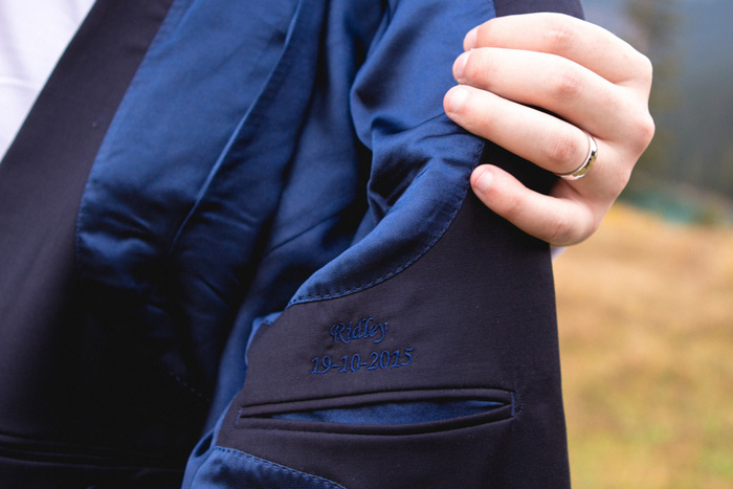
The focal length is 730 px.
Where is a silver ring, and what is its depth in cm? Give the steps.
Pixel: (585, 163)
Endpoints: (571, 179), (595, 140)
Size in the image = sqrt((595 - 571)^2 + (179 - 140)^2) = 46 px
True size ≈ 2.0 cm
Depth = focal length * true size / size in the image = 730 * 2.0 / 46 = 31.7 cm
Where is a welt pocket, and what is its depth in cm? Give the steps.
Pixel: (386, 412)
Endpoints: (236, 422), (520, 407)
Size in the image = sqrt((520 - 236)^2 + (422 - 407)^2) = 284 px
True size ≈ 12.4 cm
Depth = focal length * true size / size in the image = 730 * 12.4 / 284 = 31.9 cm
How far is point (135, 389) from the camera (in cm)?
38.4
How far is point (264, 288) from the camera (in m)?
0.377
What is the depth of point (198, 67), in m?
0.365
